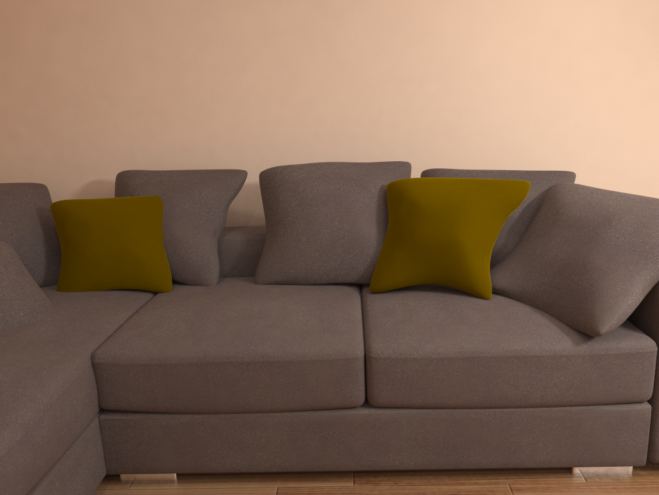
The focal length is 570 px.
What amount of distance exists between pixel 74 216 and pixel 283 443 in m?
1.52

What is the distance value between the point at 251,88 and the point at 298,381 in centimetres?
184

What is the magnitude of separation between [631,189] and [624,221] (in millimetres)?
1369

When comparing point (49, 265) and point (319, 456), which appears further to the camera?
point (49, 265)

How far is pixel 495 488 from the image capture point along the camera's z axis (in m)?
2.09

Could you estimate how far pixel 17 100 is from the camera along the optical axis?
3.28 meters

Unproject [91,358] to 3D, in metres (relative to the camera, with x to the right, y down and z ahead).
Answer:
(-0.87, 0.40, 2.08)

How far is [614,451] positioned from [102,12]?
325cm

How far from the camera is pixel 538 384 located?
6.61 ft

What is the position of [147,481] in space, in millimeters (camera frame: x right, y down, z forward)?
(-704, 903, 2209)

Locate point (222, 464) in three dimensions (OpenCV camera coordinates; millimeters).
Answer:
(-400, 814, 2146)

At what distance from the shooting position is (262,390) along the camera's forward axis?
2.06 meters

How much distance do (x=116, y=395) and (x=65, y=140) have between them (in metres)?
1.87

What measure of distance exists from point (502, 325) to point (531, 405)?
299 mm

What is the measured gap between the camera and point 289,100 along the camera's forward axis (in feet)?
10.6

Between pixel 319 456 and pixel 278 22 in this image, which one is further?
pixel 278 22

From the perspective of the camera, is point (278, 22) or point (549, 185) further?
point (278, 22)

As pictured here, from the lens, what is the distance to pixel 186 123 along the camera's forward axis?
3283 millimetres

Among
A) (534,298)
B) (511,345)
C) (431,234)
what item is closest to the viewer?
(511,345)

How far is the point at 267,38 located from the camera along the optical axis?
316 cm

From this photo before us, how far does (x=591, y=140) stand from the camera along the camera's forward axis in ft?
10.6

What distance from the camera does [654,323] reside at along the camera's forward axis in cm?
203

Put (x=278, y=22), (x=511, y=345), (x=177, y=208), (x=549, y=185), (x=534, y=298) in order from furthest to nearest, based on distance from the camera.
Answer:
(x=278, y=22)
(x=177, y=208)
(x=549, y=185)
(x=534, y=298)
(x=511, y=345)
